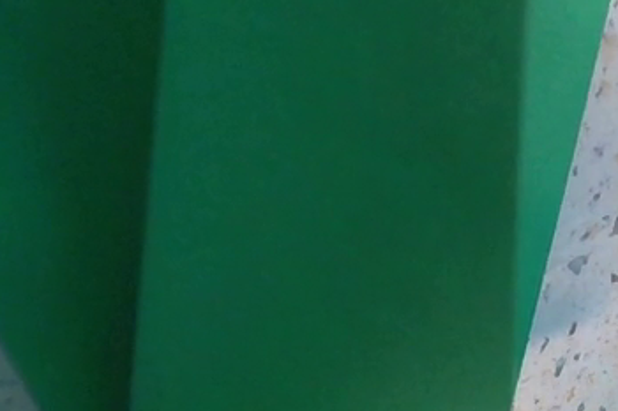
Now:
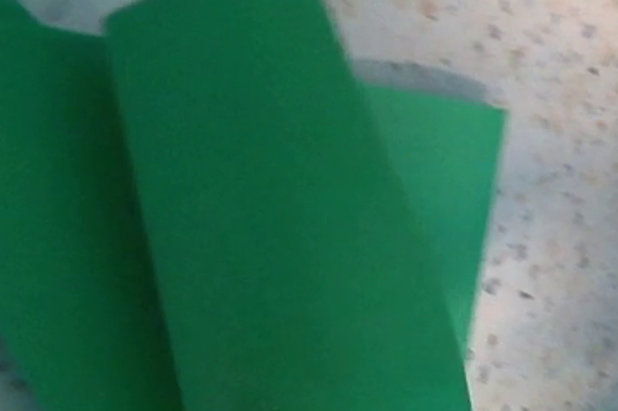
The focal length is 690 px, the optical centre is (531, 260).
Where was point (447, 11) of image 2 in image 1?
out of view
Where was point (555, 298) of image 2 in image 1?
out of view
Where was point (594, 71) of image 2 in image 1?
out of view
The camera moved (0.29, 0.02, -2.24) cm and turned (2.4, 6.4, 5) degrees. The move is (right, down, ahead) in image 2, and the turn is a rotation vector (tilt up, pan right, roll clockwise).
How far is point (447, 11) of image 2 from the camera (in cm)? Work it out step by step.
Match in image 1: out of view, so can't triangulate
Depth ~ 10.7 cm
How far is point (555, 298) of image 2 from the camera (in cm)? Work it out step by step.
Match in image 1: out of view, so can't triangulate
Depth ~ 15.2 cm
